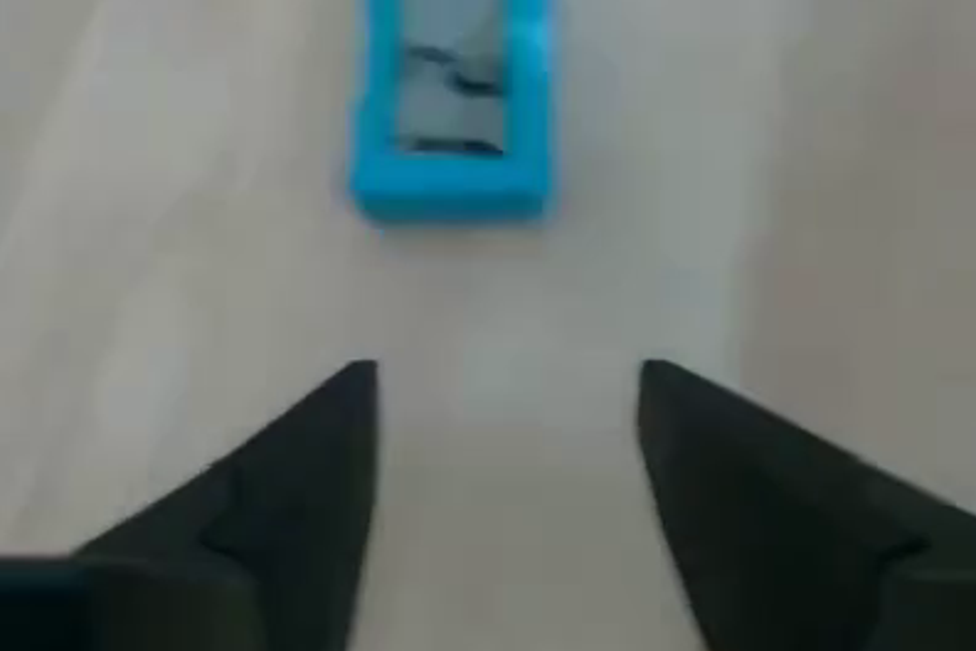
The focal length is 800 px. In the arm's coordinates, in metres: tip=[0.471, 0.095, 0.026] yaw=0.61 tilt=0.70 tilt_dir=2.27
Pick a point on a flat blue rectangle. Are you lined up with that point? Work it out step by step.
Flat blue rectangle: pixel (454, 53)
Going straight down, the gripper lands at: (502, 412)
Error right in the image ≈ -0.007 m
Error up in the image ≈ 0.058 m
Image right, in the arm's axes = (cos(yaw), sin(yaw)) = (cos(0.61), sin(0.61)) = (0.820, 0.573)
Image up, in the arm's axes = (-sin(yaw), cos(yaw)) = (-0.573, 0.820)
Move = error right × image right + error up × image up = -0.007 × (0.820, 0.573) + 0.058 × (-0.573, 0.820) = (-0.039, 0.044) m
New position = tip + move = (0.471, 0.095) + (-0.039, 0.044) = (0.432, 0.139) m
Length of the move = √((-0.039)² + 0.044²) = 0.059 m
Lined up (within 0.02 m)? 0.059 ≥ 0.02, so no
